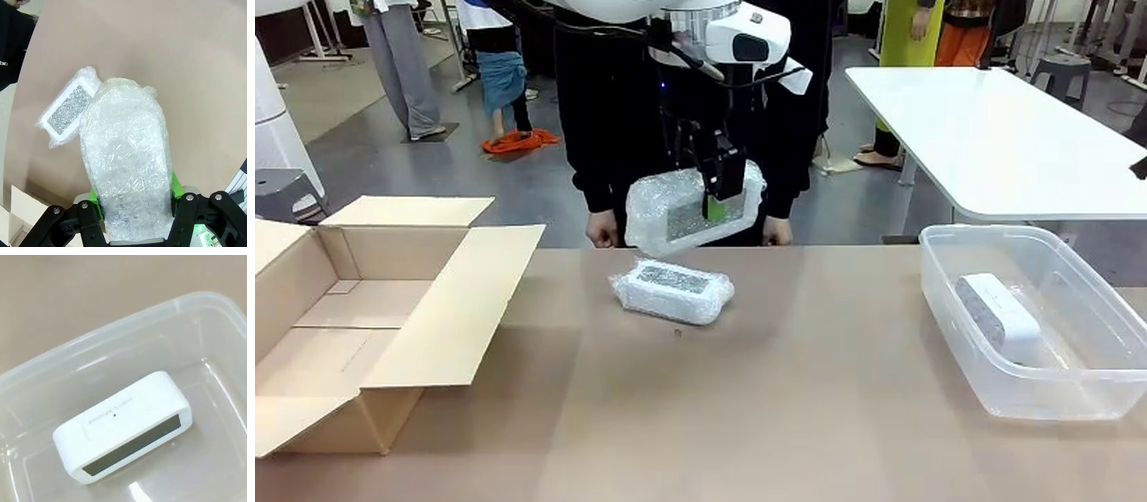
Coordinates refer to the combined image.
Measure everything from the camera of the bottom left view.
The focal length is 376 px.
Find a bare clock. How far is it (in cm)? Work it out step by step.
Location: (121, 426)
Endpoints: (62, 462), (182, 393)
Size in pixels = √((182 - 62)² + (462 - 393)²) = 138 px
True size ≈ 13.3 cm
Distance from the camera = focal length × true size / size in pixels = 376 × 13.3 / 138 = 36.2 cm
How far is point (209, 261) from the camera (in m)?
0.487
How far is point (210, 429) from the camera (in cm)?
40.5
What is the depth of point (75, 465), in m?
0.351
